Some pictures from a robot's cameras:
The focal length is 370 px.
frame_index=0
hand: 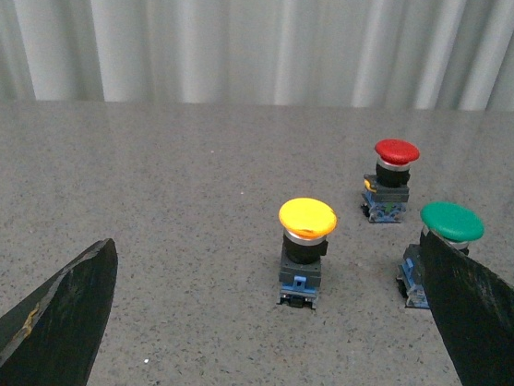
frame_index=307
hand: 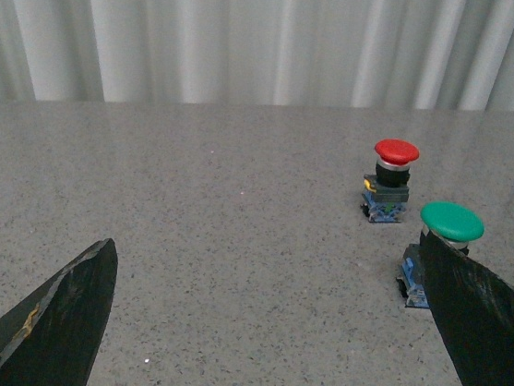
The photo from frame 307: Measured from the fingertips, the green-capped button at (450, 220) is 0.197 m away.
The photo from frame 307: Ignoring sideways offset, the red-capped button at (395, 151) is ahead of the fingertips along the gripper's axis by 0.215 m.
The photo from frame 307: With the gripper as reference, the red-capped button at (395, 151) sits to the right.
